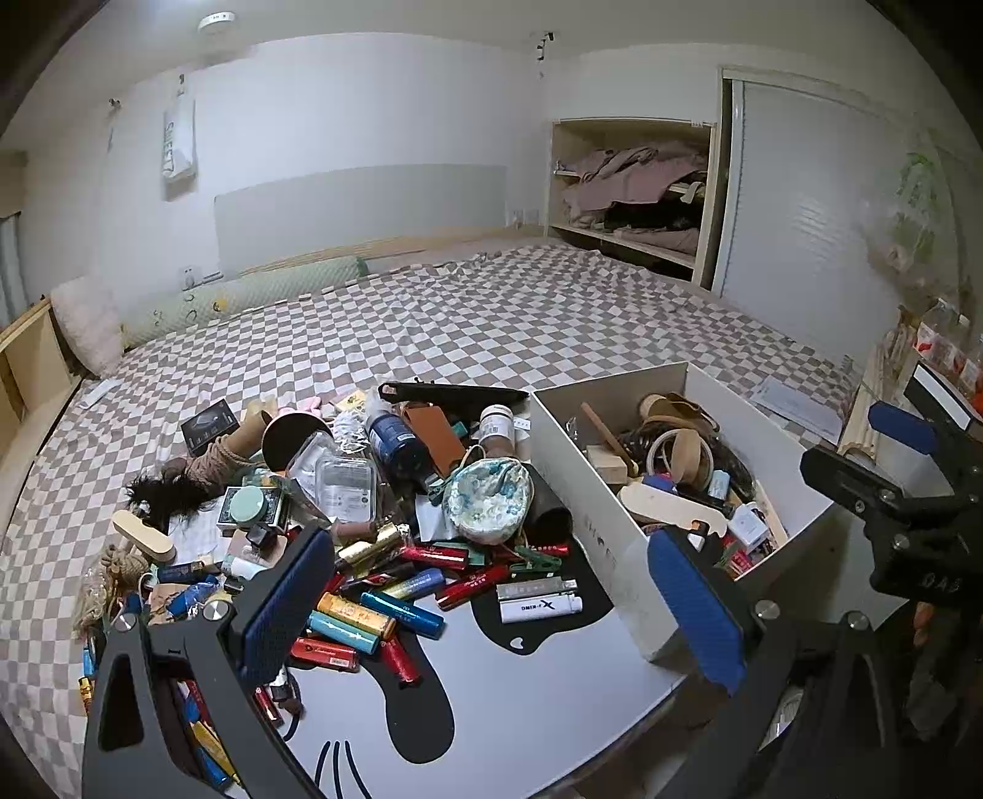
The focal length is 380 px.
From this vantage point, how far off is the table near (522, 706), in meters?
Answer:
0.250 meters
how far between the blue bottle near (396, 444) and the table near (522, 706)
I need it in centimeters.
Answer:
29.3 centimeters
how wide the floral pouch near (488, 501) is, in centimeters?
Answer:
9.9 centimeters
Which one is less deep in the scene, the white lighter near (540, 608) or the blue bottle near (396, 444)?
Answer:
the white lighter
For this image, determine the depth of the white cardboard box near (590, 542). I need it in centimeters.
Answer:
35.9 centimeters
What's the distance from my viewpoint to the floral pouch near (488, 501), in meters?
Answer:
0.394 meters
